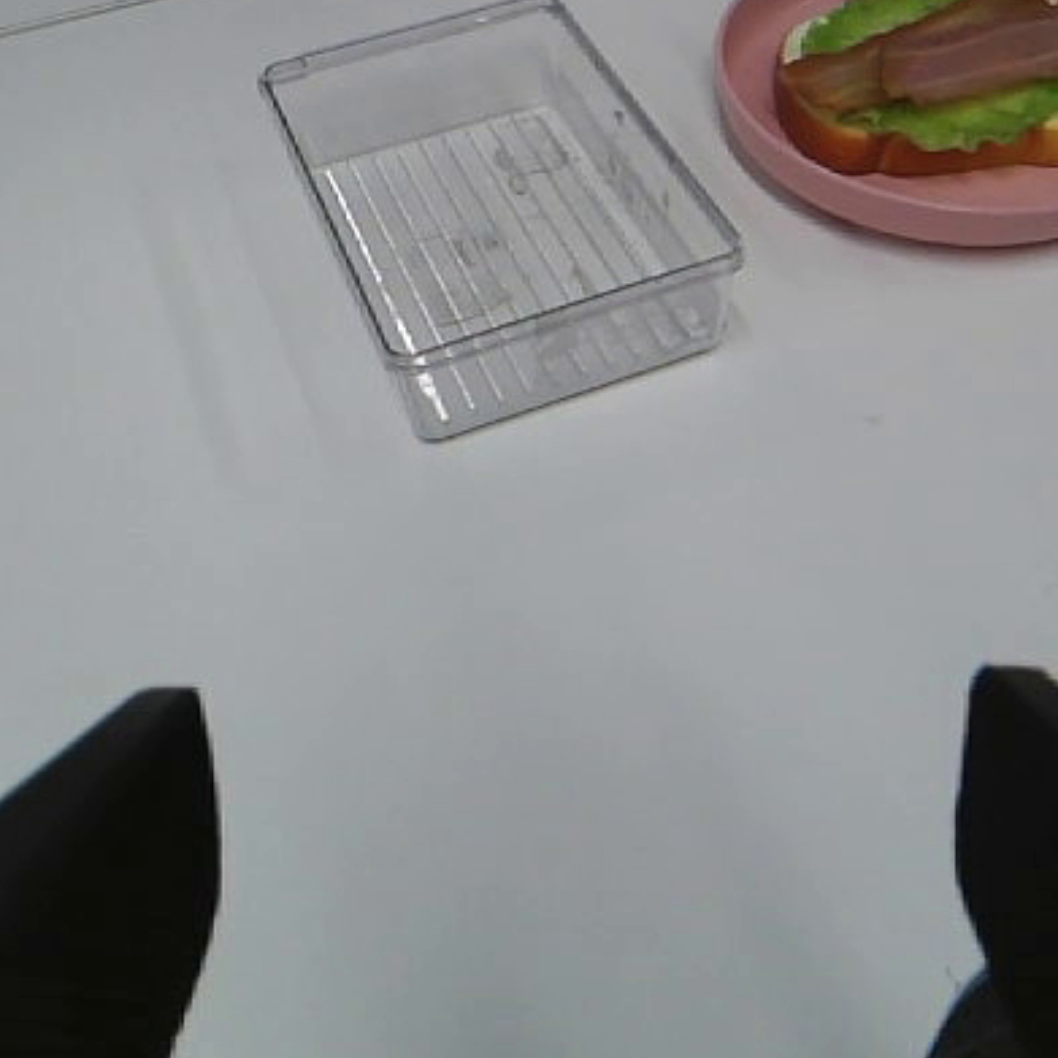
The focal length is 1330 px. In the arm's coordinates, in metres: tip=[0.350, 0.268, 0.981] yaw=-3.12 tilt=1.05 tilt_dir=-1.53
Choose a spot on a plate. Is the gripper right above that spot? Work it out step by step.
Plate: pixel (994, 207)
Going straight down, the gripper lands: below the picture
Error right in the picture ≈ 0.160 m
Error up in the picture ≈ 0.338 m
Picture right, in the arm's axes = (cos(yaw), sin(yaw)) = (cos(-3.12), sin(-3.12)) = (-1.000, -0.022)
Picture up, in the arm's axes = (-sin(yaw), cos(yaw)) = (0.022, -1.000)
Move = error right × picture right + error up × picture up = 0.160 × (-1.000, -0.022) + 0.338 × (0.022, -1.000) = (-0.153, -0.342) m
Goal = tip + move = (0.350, 0.268) + (-0.153, -0.342) = (0.197, -0.074) m
Distance to move = √((-0.153)² + (-0.342)²) = 0.375 m
Lined up (within 0.02 m)? 0.375 ≥ 0.02, so no
